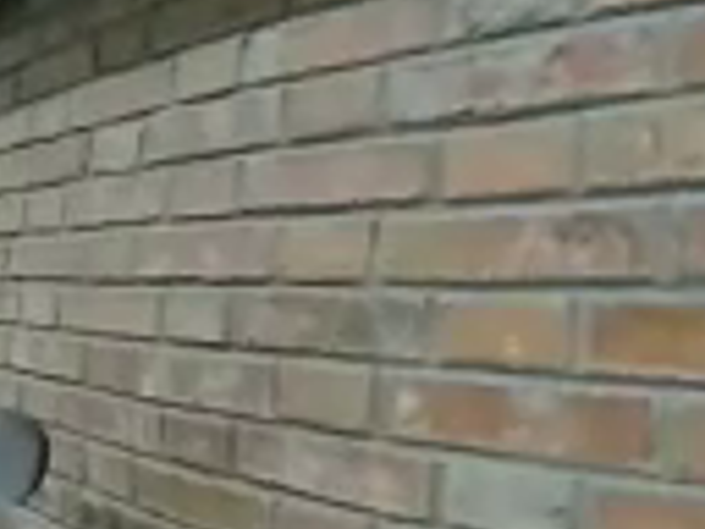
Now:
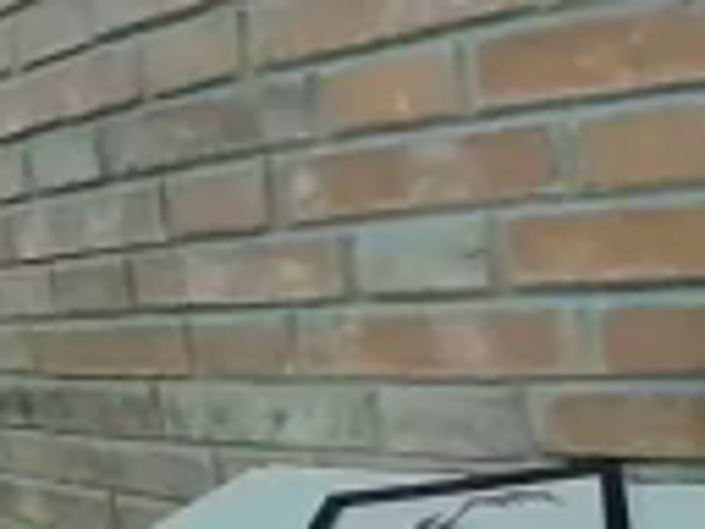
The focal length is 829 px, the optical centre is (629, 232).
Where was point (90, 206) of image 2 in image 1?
[209, 365]
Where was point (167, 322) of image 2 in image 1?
[259, 494]
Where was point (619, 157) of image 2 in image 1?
out of view
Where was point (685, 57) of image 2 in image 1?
out of view
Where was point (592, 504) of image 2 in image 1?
out of view
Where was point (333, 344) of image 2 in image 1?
out of view
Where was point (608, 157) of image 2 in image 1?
out of view
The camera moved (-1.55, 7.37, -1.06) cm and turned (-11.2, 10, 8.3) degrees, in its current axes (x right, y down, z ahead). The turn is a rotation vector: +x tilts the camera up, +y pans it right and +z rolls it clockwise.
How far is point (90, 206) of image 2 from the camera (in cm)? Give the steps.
Match in image 1: (209, 365)
Lens distortion: too large to triangulate
Estimated depth ≈ 64.7 cm
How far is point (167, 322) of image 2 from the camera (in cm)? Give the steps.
Match in image 1: (259, 494)
Lens distortion: too large to triangulate
Estimated depth ≈ 63.9 cm
